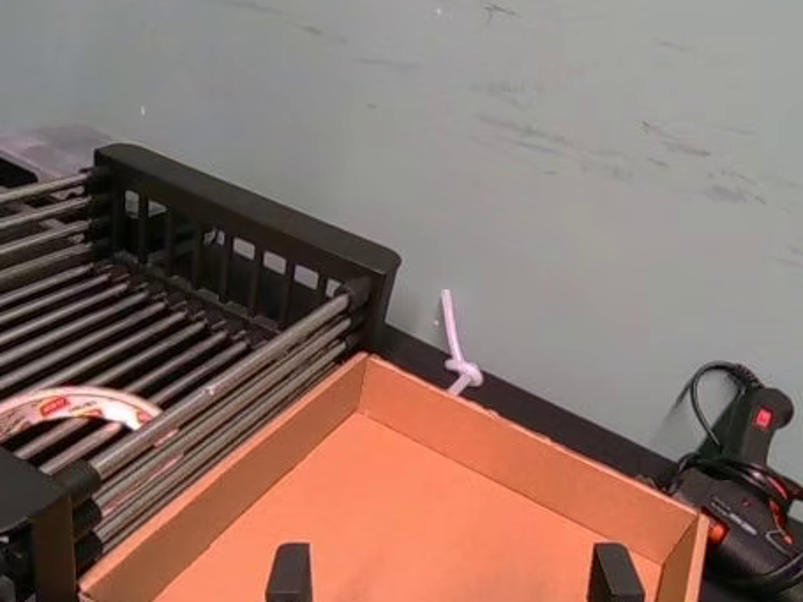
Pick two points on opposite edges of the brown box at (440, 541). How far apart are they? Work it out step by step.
Physical span ~ 26.3 cm
Endpoints: (122, 544), (704, 540)
Span in pixels = sqrt((704 - 122)**2 + (544 - 540)**2) = 582 px
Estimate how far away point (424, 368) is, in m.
0.479
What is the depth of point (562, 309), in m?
0.459
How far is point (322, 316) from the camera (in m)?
0.354
